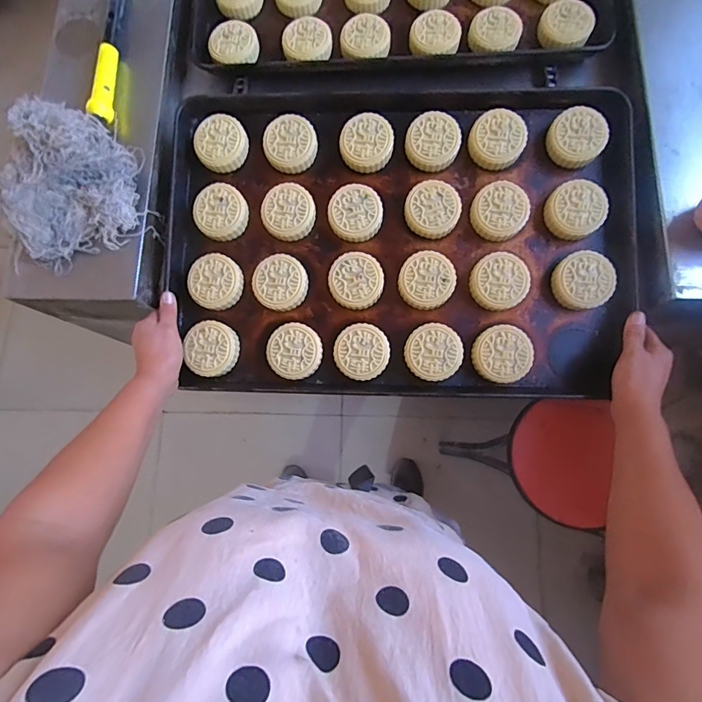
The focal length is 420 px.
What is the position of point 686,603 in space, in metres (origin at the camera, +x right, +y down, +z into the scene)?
(0.228, 0.171, 0.284)

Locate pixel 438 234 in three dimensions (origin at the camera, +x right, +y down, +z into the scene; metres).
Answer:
(0.115, -0.153, 0.549)

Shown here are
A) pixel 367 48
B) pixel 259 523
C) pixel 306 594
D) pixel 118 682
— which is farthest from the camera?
pixel 367 48

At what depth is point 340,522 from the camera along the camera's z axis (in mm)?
303

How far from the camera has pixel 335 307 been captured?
56.1cm

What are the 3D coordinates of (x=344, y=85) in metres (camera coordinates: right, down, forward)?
(-0.009, -0.359, 0.566)

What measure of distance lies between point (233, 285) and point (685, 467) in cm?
105.6

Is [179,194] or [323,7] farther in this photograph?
[323,7]

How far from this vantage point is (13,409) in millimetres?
1524

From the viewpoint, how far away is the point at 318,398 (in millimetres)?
1371

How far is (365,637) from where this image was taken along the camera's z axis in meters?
0.227

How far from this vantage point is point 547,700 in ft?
0.658

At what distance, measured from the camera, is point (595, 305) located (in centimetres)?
52.1

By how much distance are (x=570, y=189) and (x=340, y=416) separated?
0.982 m

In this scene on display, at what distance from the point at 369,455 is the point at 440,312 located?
0.870 metres

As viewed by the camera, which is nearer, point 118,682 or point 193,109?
point 118,682

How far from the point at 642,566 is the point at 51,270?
27.53 inches

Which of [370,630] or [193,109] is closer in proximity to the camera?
[370,630]

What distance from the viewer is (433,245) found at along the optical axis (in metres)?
0.562

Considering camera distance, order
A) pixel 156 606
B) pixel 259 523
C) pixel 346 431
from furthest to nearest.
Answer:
pixel 346 431, pixel 259 523, pixel 156 606

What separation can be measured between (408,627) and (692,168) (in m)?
0.604

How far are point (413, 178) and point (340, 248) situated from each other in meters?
0.138

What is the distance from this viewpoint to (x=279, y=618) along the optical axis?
23.2 cm
